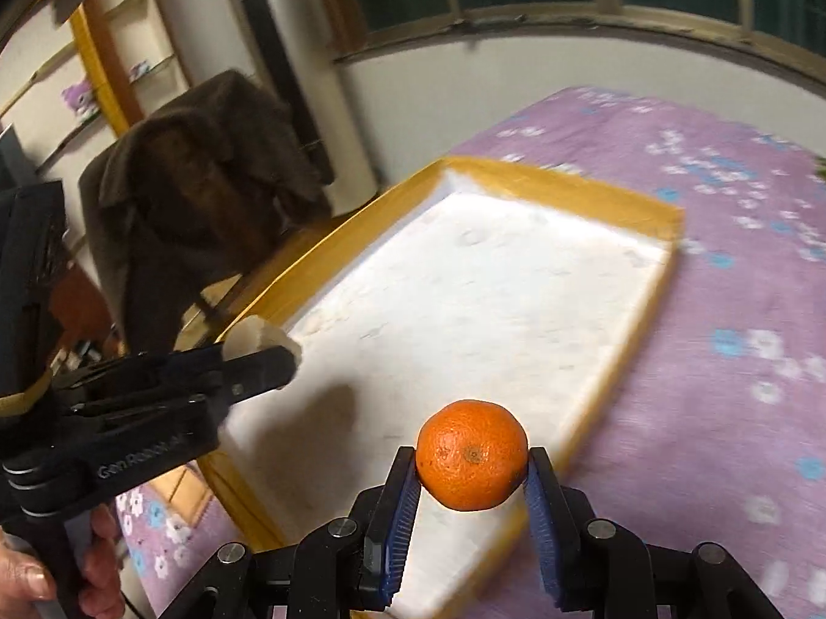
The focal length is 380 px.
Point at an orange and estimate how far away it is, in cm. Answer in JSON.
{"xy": [472, 447], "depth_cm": 10.4}
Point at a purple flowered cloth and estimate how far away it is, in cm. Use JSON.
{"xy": [737, 428], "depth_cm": 16.4}
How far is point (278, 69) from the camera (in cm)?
109.7
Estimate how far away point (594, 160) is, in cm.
35.0
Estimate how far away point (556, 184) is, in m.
0.275
